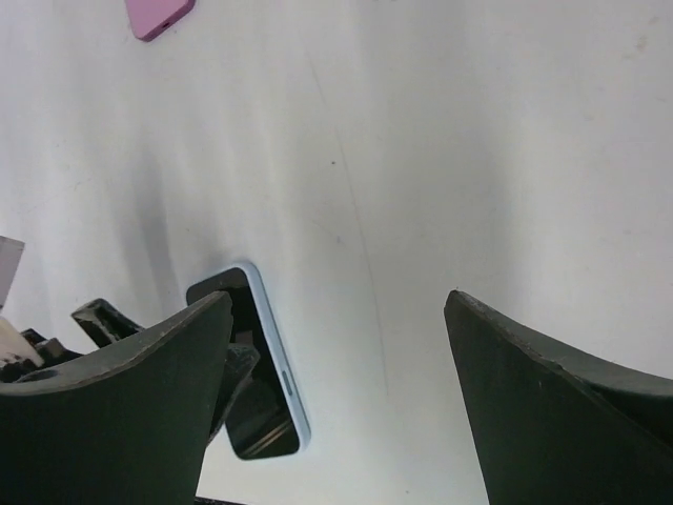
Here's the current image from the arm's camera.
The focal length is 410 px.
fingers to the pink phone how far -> 33.6 centimeters
